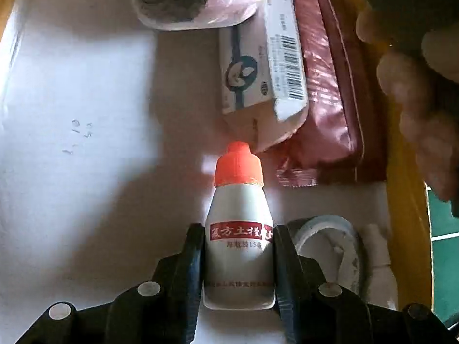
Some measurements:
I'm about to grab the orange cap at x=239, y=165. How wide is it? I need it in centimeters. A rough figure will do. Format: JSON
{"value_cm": 2}
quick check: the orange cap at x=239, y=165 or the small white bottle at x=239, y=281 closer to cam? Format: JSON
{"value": "small white bottle"}
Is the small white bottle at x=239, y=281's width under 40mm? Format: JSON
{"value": true}
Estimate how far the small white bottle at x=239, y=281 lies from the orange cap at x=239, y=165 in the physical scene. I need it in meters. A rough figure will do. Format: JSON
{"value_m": 0.05}
